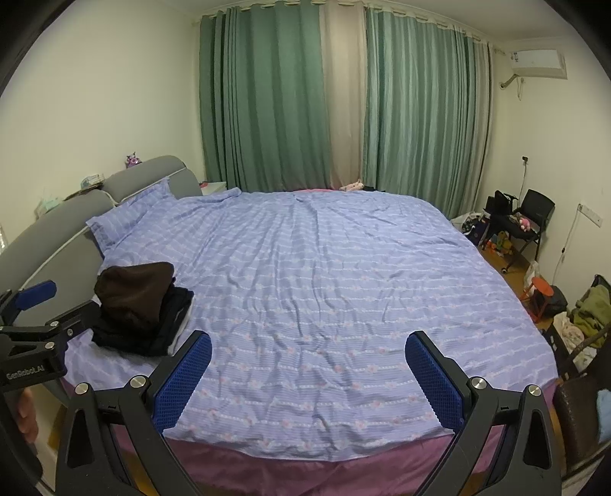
So how much further back is pixel <350, 143> than pixel <143, 126>, then?

0.9 m

Depth of pixel <404, 92> from the viewer?

1.8 m

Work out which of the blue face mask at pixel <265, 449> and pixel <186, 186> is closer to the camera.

Not found

